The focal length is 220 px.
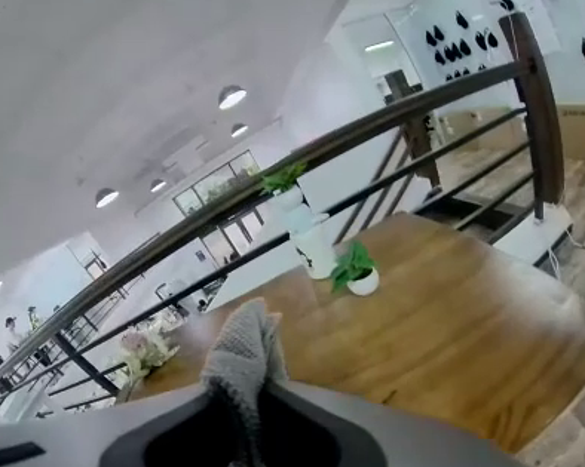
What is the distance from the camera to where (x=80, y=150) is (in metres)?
2.738

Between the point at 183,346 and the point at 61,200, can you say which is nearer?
the point at 183,346

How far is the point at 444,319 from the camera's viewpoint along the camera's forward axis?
301mm

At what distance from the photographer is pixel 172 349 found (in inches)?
20.40

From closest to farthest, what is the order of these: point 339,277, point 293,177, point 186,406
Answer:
point 186,406
point 339,277
point 293,177

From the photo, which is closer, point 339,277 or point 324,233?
point 339,277

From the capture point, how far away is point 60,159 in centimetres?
243.7

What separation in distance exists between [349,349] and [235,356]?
0.976 ft

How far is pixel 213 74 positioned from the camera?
3.699 metres

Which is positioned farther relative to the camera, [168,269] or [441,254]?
[168,269]

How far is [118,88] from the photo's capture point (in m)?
2.506

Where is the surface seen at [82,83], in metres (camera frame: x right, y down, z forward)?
(-2.575, -2.134, 1.932)

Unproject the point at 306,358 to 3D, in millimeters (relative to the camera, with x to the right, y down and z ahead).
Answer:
(30, 209, 348)

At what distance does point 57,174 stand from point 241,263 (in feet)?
14.030

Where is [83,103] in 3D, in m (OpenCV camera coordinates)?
(-2.797, -2.024, 2.183)

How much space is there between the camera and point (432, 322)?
0.306 meters

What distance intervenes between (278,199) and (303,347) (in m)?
0.305

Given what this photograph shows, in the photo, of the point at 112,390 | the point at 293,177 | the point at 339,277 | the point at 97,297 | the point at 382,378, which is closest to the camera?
the point at 382,378

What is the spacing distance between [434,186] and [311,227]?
238.7cm

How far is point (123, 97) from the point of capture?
273.8 centimetres

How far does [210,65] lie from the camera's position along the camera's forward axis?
3.460 meters

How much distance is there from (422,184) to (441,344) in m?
2.476

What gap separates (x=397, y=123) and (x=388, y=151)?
180.0 centimetres
